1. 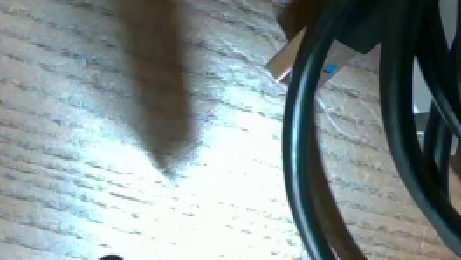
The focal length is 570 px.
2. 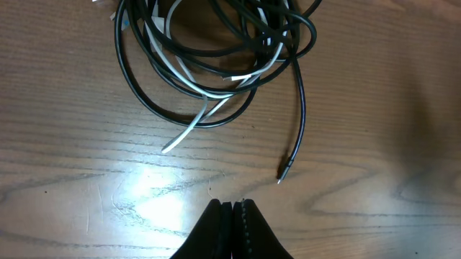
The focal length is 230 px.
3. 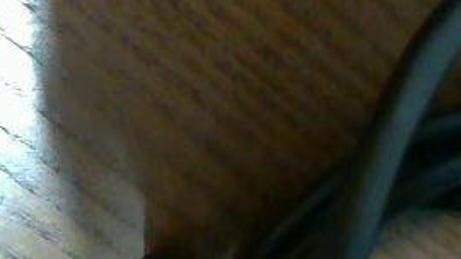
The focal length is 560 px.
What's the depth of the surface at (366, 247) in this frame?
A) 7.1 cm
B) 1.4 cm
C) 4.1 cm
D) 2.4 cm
A) 7.1 cm
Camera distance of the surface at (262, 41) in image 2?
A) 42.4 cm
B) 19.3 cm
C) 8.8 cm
B) 19.3 cm
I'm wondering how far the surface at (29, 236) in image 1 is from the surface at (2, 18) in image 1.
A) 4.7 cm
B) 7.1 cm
A) 4.7 cm
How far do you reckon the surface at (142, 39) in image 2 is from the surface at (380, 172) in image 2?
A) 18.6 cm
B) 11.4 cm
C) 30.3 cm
C) 30.3 cm
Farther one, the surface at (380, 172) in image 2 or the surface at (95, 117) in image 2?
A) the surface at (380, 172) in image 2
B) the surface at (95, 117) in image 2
A) the surface at (380, 172) in image 2
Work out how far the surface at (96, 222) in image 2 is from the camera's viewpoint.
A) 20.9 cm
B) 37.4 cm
A) 20.9 cm
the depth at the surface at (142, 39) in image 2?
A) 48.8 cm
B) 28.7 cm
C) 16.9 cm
C) 16.9 cm
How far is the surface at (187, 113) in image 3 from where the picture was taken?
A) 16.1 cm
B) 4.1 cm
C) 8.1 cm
C) 8.1 cm
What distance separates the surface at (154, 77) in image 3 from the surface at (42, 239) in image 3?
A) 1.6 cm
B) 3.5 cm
B) 3.5 cm
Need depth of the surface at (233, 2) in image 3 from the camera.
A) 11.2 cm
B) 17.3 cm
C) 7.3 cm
C) 7.3 cm
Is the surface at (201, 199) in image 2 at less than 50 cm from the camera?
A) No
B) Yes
B) Yes
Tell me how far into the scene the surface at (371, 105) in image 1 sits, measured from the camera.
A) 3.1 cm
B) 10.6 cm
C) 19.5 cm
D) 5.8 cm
B) 10.6 cm
